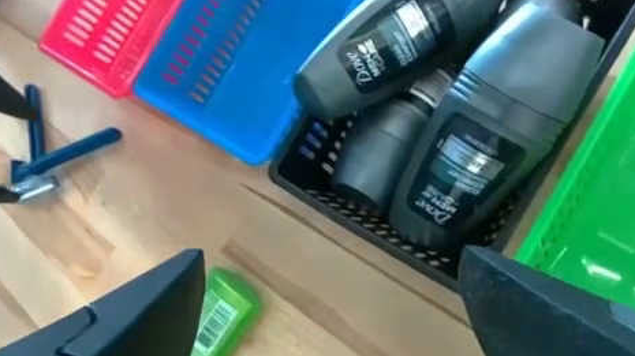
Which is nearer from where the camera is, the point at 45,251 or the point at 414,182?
the point at 414,182

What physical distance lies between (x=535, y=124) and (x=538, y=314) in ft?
0.345

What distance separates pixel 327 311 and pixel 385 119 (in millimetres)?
111

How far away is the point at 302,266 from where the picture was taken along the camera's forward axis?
261 millimetres

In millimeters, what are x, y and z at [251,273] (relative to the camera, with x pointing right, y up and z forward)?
(-41, -59, 272)

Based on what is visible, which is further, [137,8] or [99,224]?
[137,8]

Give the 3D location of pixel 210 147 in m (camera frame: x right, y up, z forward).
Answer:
(-0.075, 0.021, 0.310)

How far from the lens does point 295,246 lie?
26.6cm

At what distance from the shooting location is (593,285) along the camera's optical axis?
207mm

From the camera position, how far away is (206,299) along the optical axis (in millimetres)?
247

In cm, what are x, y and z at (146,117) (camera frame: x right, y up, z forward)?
(-13.2, 4.6, 34.0)

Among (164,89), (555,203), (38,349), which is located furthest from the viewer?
(164,89)

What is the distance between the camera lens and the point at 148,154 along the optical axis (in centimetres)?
32.9

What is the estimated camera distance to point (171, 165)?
0.318 m

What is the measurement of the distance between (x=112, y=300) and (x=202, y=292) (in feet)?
0.105

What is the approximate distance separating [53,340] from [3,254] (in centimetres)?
37.8

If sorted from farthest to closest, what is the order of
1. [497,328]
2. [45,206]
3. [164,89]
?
[45,206] → [164,89] → [497,328]

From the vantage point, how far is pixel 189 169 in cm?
31.1

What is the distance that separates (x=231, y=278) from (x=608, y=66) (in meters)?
0.209

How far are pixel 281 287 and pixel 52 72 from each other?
305 mm

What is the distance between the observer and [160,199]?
0.314 metres

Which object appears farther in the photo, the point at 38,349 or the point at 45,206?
the point at 45,206

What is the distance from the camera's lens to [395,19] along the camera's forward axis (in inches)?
7.82
